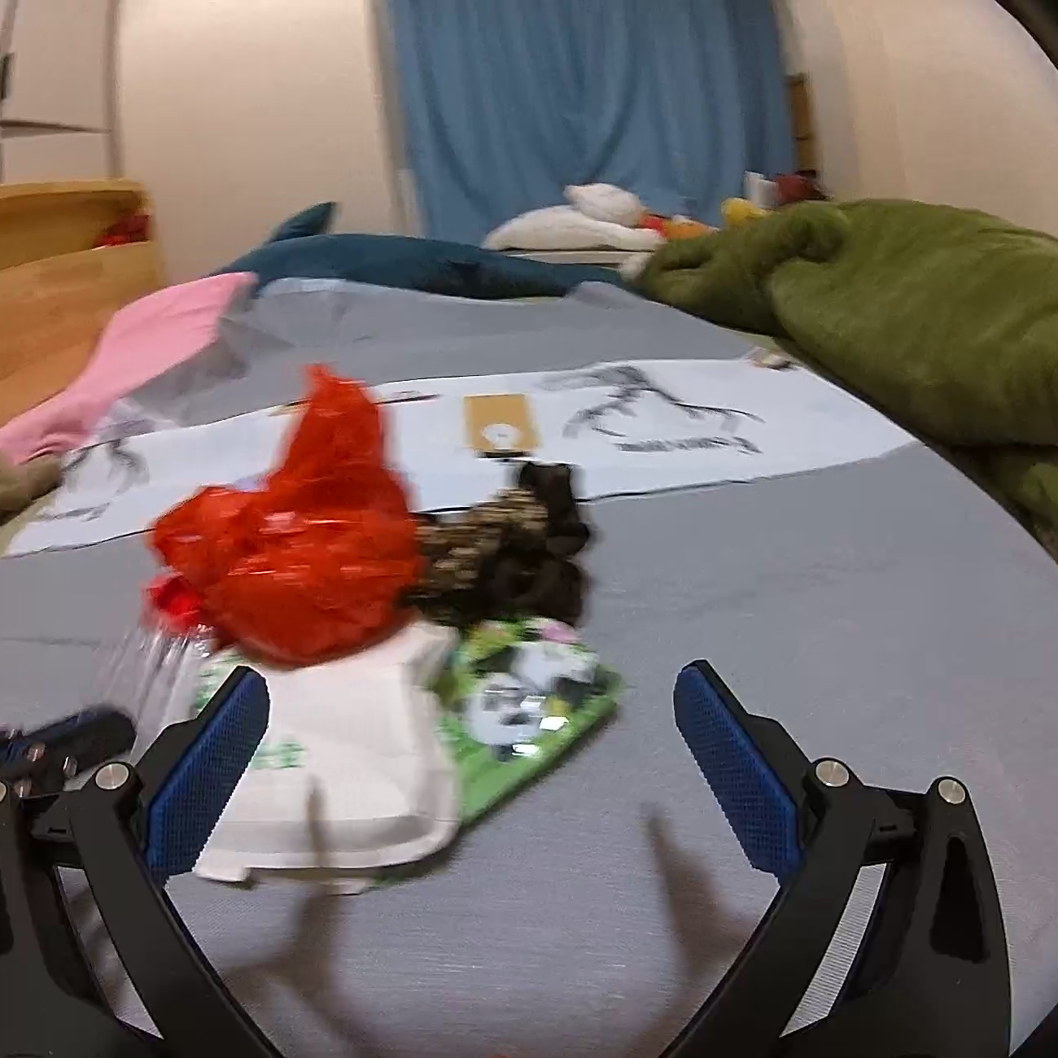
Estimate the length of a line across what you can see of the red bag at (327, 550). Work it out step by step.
Actual size ≈ 7.1 cm
Edge pixels: (260, 483), (403, 626)
Apparent size = sqrt((403 - 260)^2 + (626 - 483)^2) = 202 px
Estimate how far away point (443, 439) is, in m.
0.41
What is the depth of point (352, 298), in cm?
92.8
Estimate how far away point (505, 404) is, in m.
0.45
